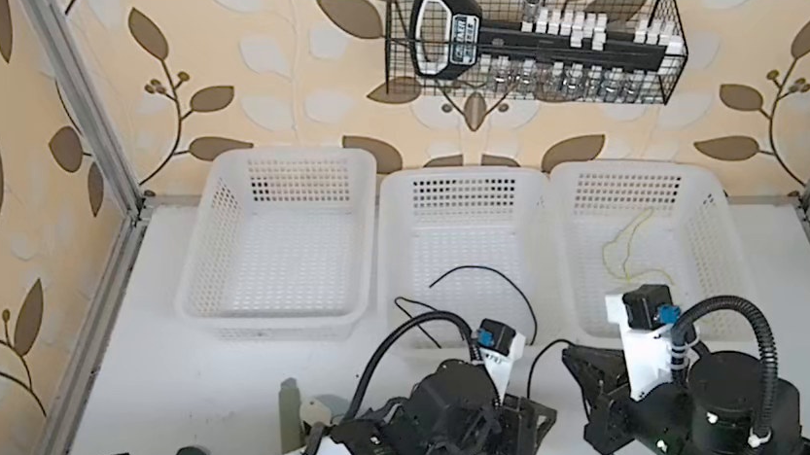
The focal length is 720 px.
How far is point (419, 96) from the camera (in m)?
1.108
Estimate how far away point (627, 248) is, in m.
1.107
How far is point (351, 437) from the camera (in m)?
0.622
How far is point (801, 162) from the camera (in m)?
1.197
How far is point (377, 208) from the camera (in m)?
1.077
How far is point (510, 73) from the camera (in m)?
0.892
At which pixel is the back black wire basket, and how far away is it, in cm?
(471, 17), 83.4 cm
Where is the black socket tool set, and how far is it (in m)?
(450, 36), 0.856 m
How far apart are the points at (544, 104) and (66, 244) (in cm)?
75.5
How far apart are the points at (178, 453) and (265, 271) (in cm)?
32.5
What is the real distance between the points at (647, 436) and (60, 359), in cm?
87.7
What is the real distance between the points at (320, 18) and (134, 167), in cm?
44.7
